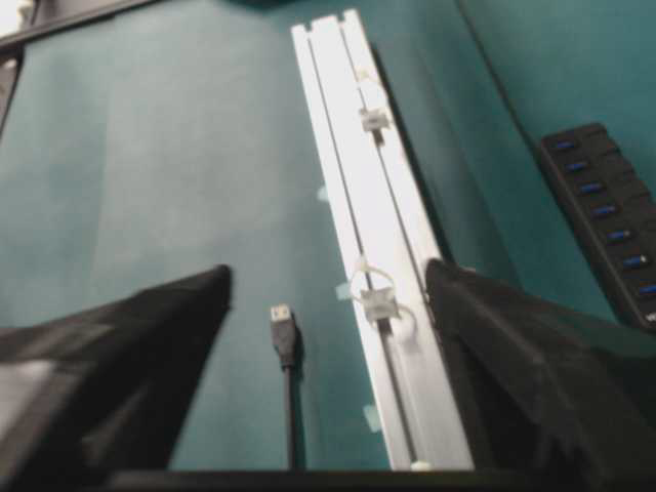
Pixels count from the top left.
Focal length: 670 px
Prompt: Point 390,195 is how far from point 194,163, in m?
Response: approx. 0.186 m

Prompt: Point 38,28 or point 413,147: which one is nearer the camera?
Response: point 413,147

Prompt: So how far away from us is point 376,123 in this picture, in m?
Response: approx. 0.473 m

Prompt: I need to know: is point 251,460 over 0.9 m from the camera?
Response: nope

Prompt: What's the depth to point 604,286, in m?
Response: approx. 0.381 m

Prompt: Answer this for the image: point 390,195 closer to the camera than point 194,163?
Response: yep

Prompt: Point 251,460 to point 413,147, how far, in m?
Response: approx. 0.253 m

